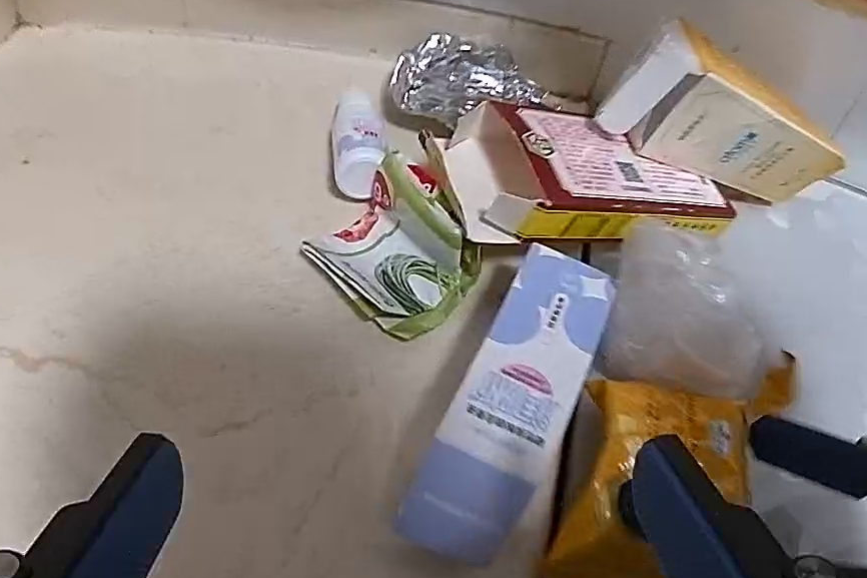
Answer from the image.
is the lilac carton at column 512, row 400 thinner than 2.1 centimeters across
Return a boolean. False
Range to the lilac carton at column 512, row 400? 7.2 inches.
